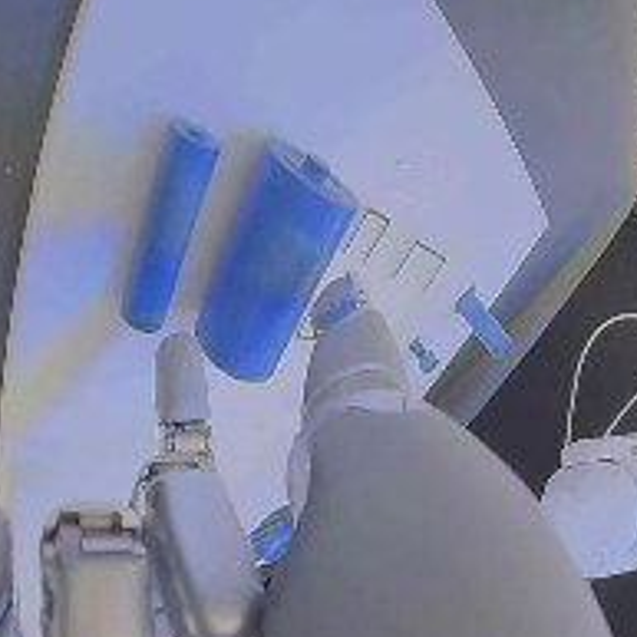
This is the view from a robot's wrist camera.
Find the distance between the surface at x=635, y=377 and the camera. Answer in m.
0.649 m
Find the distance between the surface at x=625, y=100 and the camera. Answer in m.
0.348 m
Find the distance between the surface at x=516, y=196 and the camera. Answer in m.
0.298 m
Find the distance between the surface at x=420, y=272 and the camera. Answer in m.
0.224 m
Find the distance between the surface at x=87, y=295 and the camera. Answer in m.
0.126 m
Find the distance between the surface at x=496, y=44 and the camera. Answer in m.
0.193 m
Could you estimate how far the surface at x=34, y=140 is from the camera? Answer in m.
0.096 m
